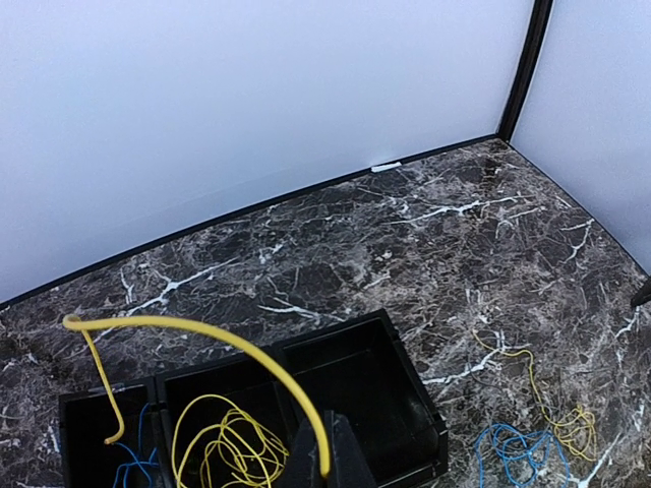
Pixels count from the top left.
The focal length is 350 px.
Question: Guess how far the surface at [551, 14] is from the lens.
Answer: 509 mm

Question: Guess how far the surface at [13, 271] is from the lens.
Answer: 427 mm

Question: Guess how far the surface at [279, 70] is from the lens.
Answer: 439 mm

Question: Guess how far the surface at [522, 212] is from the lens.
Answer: 554 mm

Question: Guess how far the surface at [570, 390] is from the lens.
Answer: 344 mm

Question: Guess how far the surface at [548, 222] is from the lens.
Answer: 540 mm

